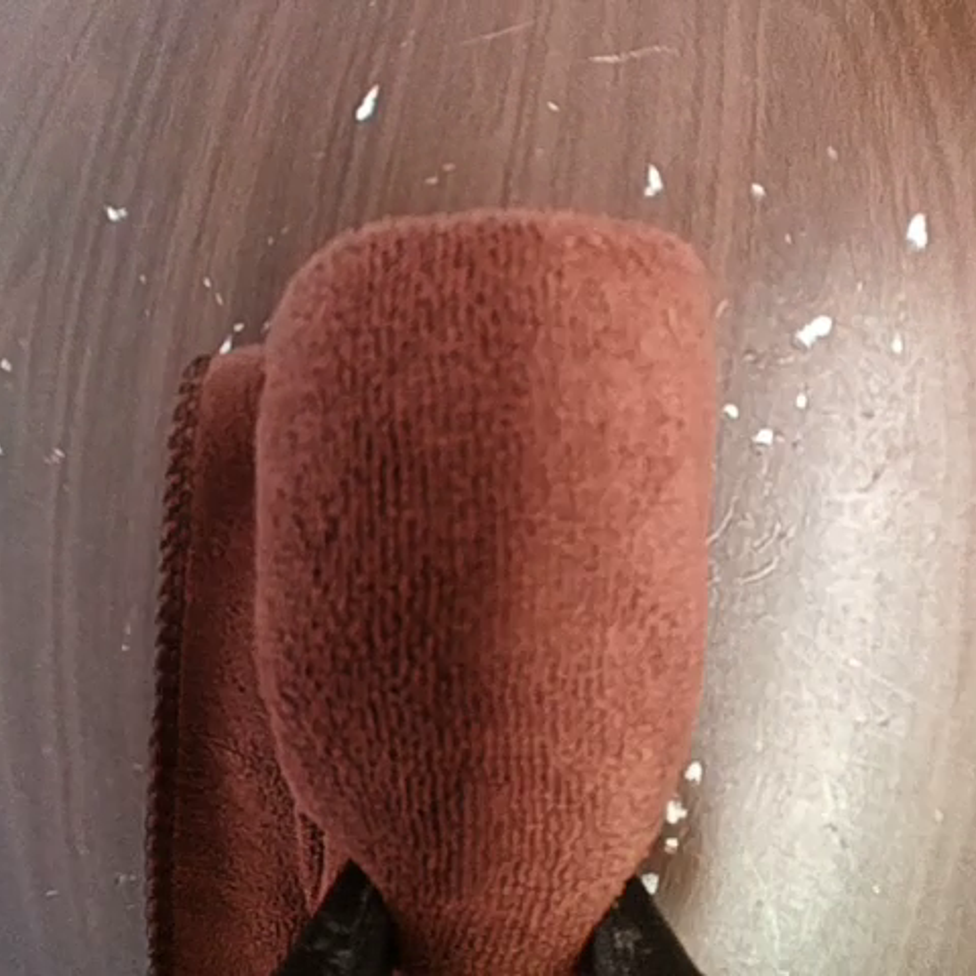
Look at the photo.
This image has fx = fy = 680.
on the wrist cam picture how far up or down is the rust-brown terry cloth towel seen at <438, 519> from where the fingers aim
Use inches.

up 2.2

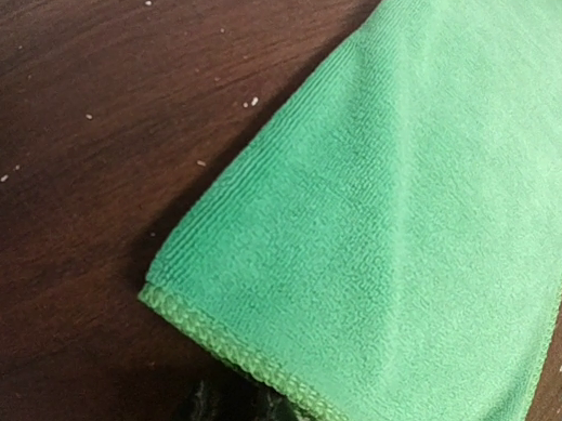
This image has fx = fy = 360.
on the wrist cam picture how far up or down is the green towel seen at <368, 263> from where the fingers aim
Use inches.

up 1.1

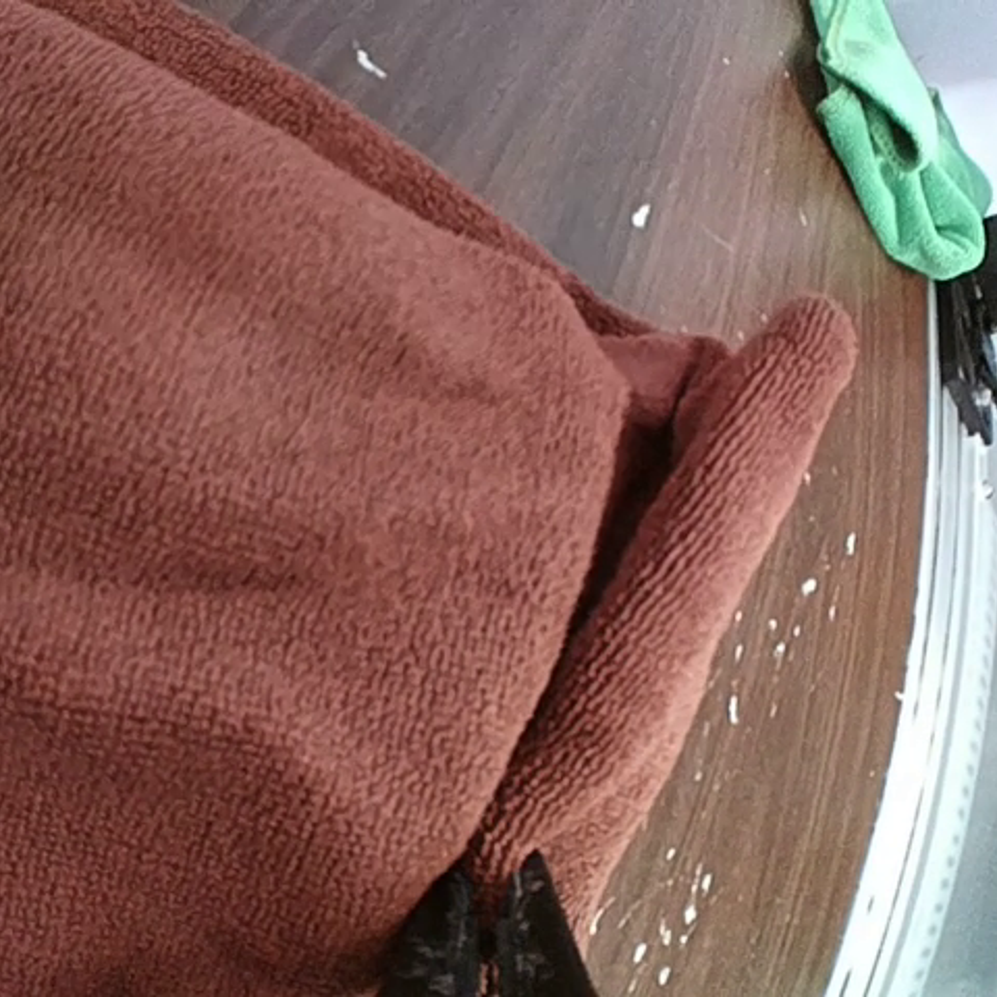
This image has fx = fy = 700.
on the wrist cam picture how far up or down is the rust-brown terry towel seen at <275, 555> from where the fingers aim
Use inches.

up 2.1

